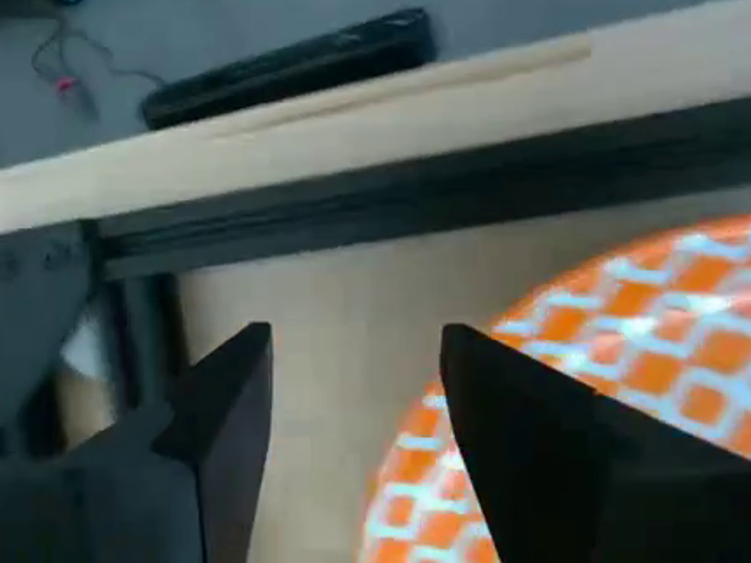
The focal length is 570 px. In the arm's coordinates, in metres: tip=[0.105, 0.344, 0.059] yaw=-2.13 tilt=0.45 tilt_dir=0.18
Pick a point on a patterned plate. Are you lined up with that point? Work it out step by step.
Patterned plate: at (706, 321)
Spot straight below the gripper: (409, 316)
Offset right in the picture ≈ 0.072 m
Offset up in the picture ≈ 0.002 m
Picture right, in the arm's axes = (cos(yaw), sin(yaw)) = (cos(-2.13), sin(-2.13)) = (-0.531, -0.848)
Picture up, in the arm's axes = (-sin(yaw), cos(yaw)) = (0.848, -0.531)
Move = offset right × picture right + offset up × picture up = 0.072 × (-0.531, -0.848) + 0.002 × (0.848, -0.531) = (-0.037, -0.062) m
Target = tip + move = (0.105, 0.344) + (-0.037, -0.062) = (0.068, 0.282) m
Distance to move = √((-0.037)² + (-0.062)²) = 0.072 m
Lined up (within 0.02 m)? 0.072 ≥ 0.02, so no
